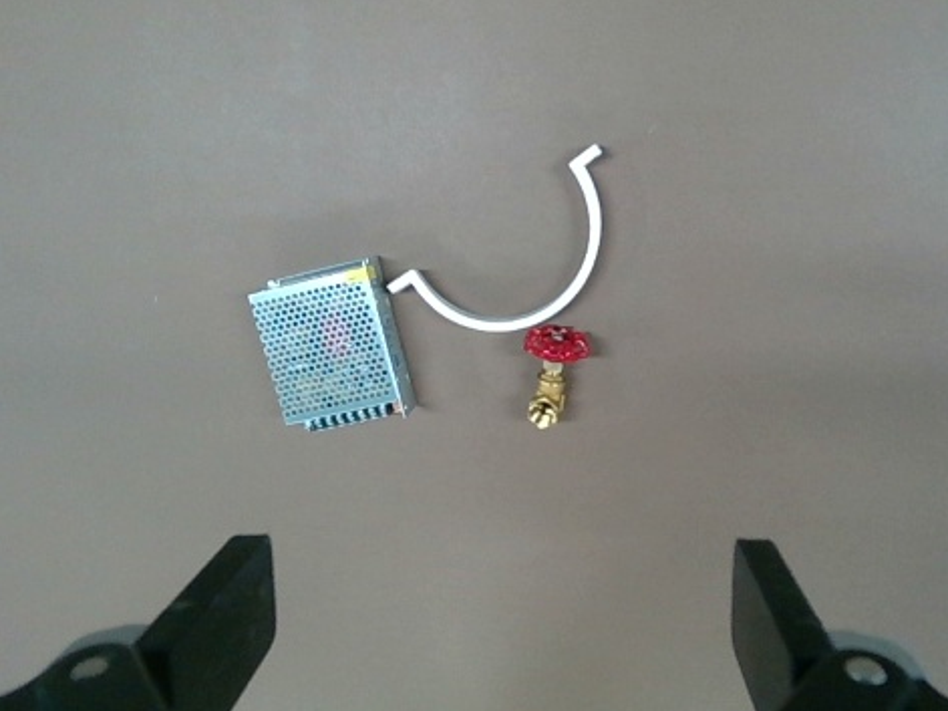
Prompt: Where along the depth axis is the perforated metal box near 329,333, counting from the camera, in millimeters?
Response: 610 millimeters

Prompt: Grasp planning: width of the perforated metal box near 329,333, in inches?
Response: 4.1 inches

